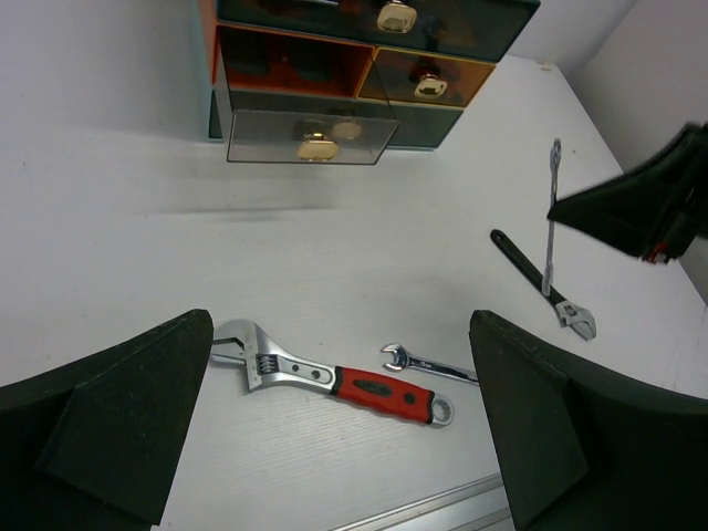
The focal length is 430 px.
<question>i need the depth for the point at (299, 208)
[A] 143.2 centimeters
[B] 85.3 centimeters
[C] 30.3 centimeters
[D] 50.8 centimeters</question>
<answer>[D]</answer>
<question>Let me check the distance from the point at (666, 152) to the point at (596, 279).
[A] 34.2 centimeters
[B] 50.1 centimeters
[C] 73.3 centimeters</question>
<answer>[A]</answer>
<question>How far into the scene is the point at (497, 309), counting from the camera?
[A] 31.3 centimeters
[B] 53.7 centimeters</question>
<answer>[B]</answer>
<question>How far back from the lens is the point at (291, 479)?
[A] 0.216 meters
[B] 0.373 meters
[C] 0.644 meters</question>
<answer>[B]</answer>
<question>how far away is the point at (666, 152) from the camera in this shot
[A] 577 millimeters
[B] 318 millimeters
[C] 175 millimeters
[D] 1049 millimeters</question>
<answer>[B]</answer>
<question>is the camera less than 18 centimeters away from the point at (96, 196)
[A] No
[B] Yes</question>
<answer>[A]</answer>
